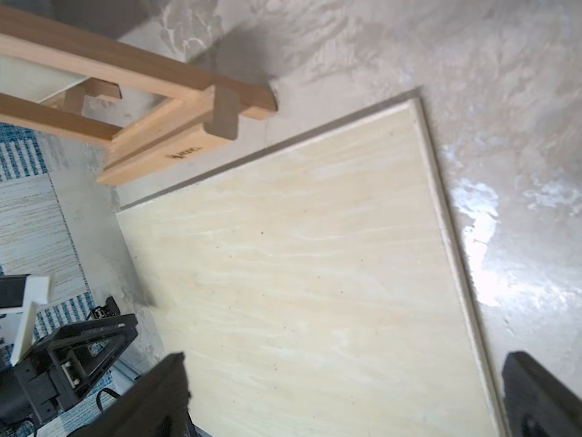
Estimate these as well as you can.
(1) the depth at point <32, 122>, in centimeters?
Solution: 29.2 cm
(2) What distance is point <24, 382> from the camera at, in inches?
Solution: 16.2 in
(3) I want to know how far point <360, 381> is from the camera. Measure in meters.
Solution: 0.240 m
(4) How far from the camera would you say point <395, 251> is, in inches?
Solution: 7.3 in
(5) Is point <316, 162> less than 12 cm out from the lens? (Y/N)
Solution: N
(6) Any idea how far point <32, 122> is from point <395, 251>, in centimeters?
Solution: 29.4 cm
